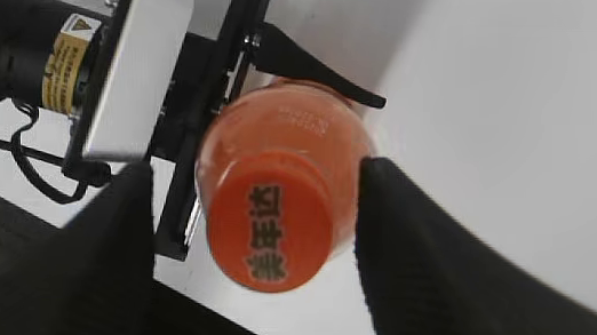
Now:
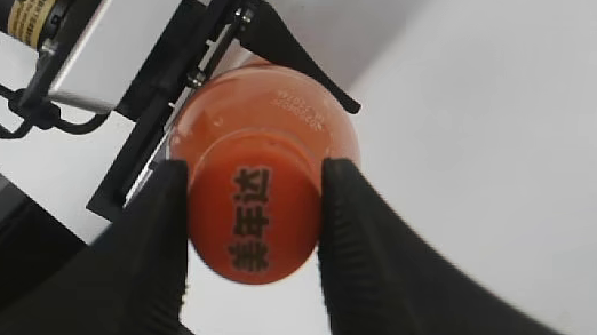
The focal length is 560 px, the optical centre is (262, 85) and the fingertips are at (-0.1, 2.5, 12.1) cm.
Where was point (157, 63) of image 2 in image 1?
[178, 104]
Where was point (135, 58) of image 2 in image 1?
[152, 106]
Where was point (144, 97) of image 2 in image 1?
[176, 138]
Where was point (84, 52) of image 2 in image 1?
[104, 111]
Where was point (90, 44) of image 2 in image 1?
[108, 103]
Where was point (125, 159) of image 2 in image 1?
[174, 199]
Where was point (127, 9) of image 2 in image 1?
[134, 64]
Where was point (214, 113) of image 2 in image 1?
[227, 140]
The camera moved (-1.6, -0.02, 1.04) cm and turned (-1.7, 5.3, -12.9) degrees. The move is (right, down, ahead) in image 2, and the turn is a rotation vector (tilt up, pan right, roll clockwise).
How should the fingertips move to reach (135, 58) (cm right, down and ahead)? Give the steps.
Match in image 1: (152, 106)
Lens distortion: small
Without the rotation = (152, 106) rotated by (1.7, -5.3, 12.9) degrees = (97, 58)
Parallax in x = 97 - 135 = -38 px
Pixels from centre = 97 - 262 = -165 px
Depth = (focal length * move right - pixels from centre * move ahead) / parallax = (560 * (-1.6) - (-165) * 1.04) / (-38) = (-896 - (-171.6)) / (-38) = -724.4 / (-38) = 19.1 cm
Right of the camera = (x - centre x) * depth / focal length = (135 - 262) * 19.1 / 560 = -4.3 cm
Down from the camera = (y - centre y) * depth / focal length = (58 - 85) * 19.1 / 560 = -0.9 cm
From the fingertips = (right, down, depth) - fingertips = (-4.3, -0.9, 19.1) - (-0.1, 2.5, 12.1) = (-4.2, -3.4, 7.0) cm
Is that point where the fingertips would close? no
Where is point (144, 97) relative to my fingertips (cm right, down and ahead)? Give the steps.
Match in image 1: (176, 138)
Lens distortion: small
Without the rotation = (176, 138) rotated by (1.7, -5.3, 12.9) degrees = (115, 96)
Parallax in x = 115 - 144 = -29 px
Pixels from centre = 115 - 262 = -147 px
Depth = (focal length * move right - pixels from centre * move ahead) / parallax = (560 * (-1.6) - (-147) * 1.04) / (-29) = (-896 - (-152.88)) / (-29) = -743.12 / (-29) = 25.6 cm
Right of the camera = (x - centre x) * depth / focal length = (144 - 262) * 25.6 / 560 = -5.4 cm
Down from the camera = (y - centre y) * depth / focal length = (97 - 85) * 25.6 / 560 = 0.5 cm
From the fingertips = (right, down, depth) - fingertips = (-5.4, 0.5, 25.6) - (-0.1, 2.5, 12.1) = (-5.3, -2.0, 13.5) cm
Is that point where the fingertips would close? no
